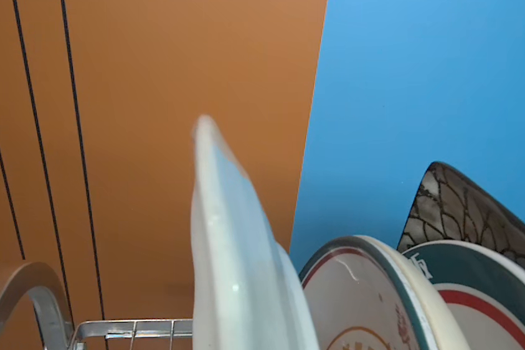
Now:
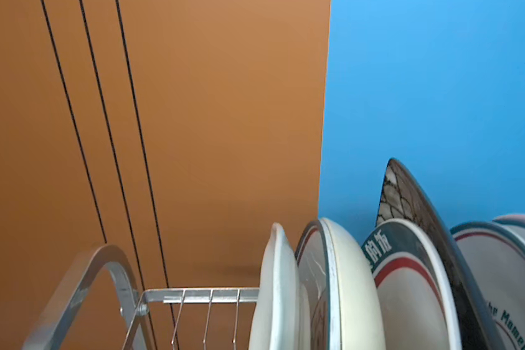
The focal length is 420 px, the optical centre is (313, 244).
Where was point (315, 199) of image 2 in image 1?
[291, 210]
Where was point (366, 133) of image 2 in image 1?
[357, 137]
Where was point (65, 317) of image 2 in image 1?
out of view
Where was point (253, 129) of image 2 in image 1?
[224, 121]
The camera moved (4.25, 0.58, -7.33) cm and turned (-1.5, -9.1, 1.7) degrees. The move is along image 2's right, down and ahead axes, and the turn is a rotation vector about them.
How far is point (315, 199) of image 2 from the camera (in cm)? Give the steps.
In image 1: (291, 210)
Lens distortion: small
Without the rotation = (291, 210) rotated by (1.5, 9.1, -1.7) degrees = (357, 198)
Parallax in x = 357 - 315 = 42 px
Pixels from centre = 357 - 313 = 44 px
Depth = (focal length · move right - pixels from centre · move ahead) / parallax = (420 · 4.25 - 44 · (-7.33)) / 42 = (1785 - (-322.52)) / 42 = 2107.52 / 42 = 50.2 cm
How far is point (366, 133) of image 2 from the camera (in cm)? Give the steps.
In image 1: (357, 137)
Lens distortion: small, but non-square pixels can throw off triangulation
Depth ≈ 45.4 cm
